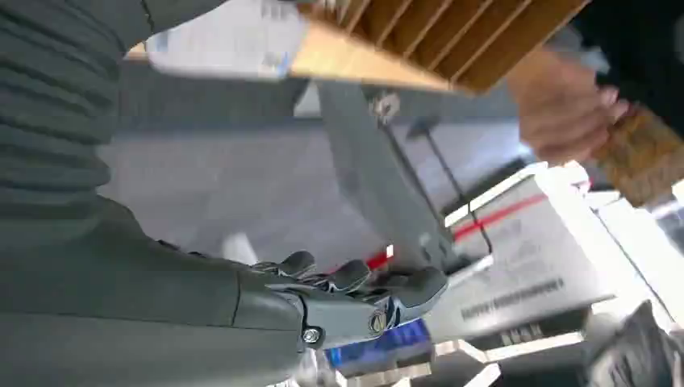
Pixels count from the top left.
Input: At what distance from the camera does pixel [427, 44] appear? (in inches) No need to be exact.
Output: Estimated at 12 in.
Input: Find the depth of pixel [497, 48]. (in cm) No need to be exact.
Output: Depth: 30 cm.
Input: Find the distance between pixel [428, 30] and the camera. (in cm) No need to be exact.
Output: About 30 cm from the camera.
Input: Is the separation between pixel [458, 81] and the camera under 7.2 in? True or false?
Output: False
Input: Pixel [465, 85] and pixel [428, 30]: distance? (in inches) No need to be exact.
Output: Somewhere around 3 in.
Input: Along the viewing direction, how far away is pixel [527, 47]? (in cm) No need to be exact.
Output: About 28 cm.
